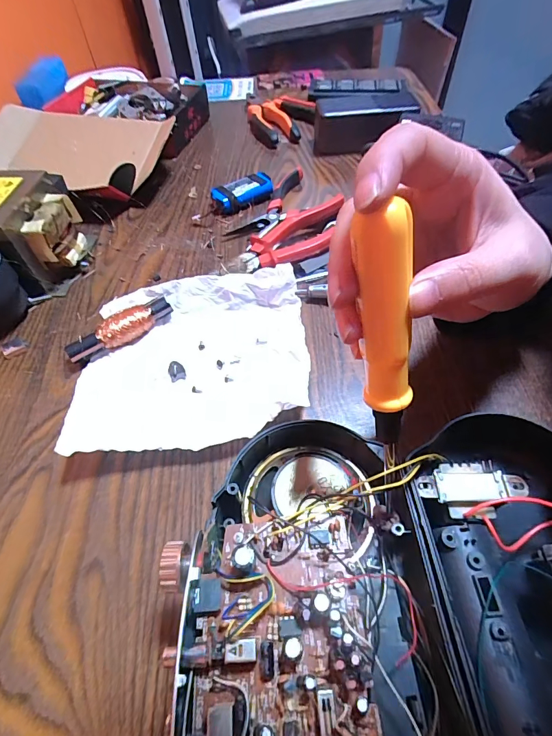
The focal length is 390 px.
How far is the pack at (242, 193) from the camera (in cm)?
46.2
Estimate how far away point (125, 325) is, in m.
0.324
